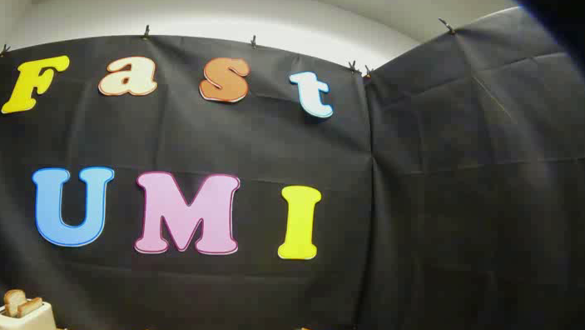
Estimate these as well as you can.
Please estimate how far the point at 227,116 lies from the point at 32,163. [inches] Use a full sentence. In the real scene, the point at 227,116 and the point at 32,163 are separated by 30.1 inches, point to point.
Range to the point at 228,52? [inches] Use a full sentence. Relative to the camera, the point at 228,52 sits at a depth of 43.0 inches.
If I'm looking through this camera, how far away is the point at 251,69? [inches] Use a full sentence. From the lens, the point at 251,69 is about 43.5 inches away.
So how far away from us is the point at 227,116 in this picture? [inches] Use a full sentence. By my estimate, the point at 227,116 is 39.0 inches from the camera.
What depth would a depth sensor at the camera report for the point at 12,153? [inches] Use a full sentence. Looking through the camera, the point at 12,153 is about 24.5 inches away.
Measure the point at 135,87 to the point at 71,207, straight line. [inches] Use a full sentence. The real-world distance between the point at 135,87 and the point at 71,207 is approximately 22.2 inches.
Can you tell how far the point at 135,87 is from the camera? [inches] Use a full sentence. Seen from the camera, the point at 135,87 lies at a depth of 34.9 inches.
